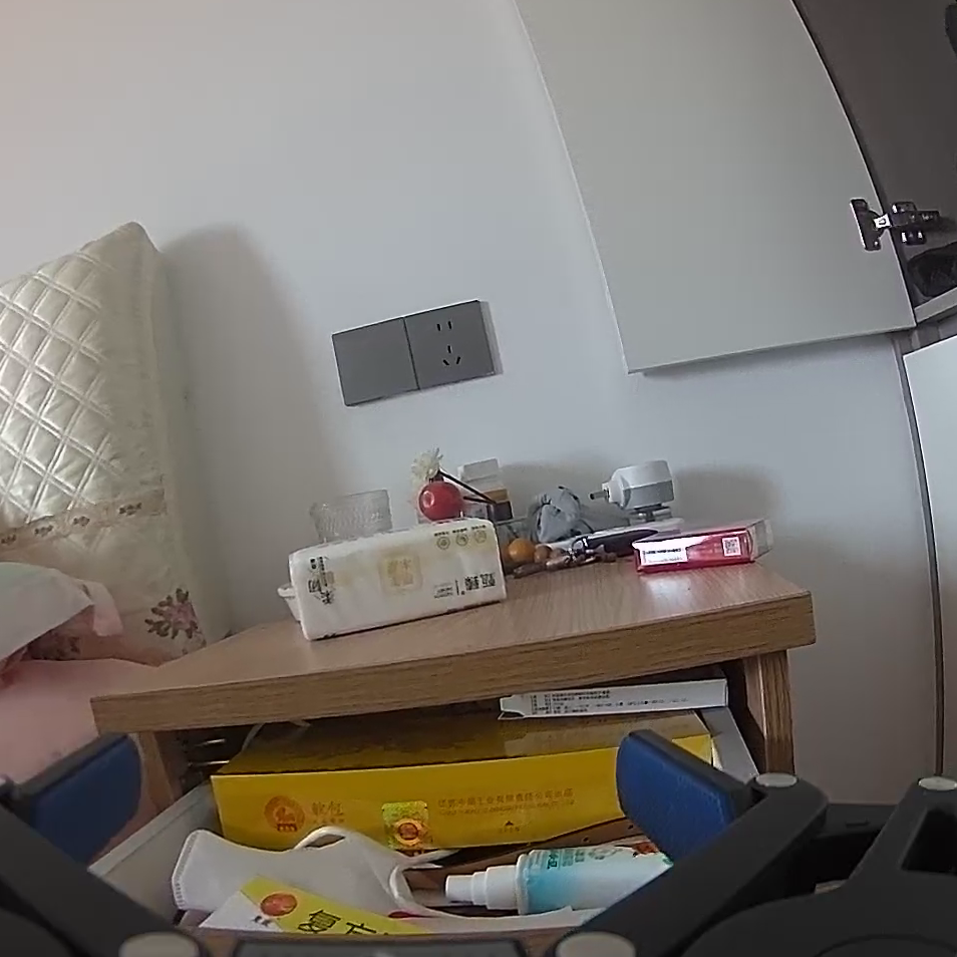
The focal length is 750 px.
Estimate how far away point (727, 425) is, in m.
0.727
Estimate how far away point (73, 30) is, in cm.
85.8
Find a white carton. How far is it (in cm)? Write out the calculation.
Pixel: (425, 570)
Edge pixels: (296, 596), (499, 556)
Apparent size = √((499 - 296)² + (596 - 556)²) = 207 px
Actual size ≈ 13.2 cm
Depth = focal length · actual size / apparent size = 750 · 13.2 / 207 = 47.8 cm
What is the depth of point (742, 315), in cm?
68.8
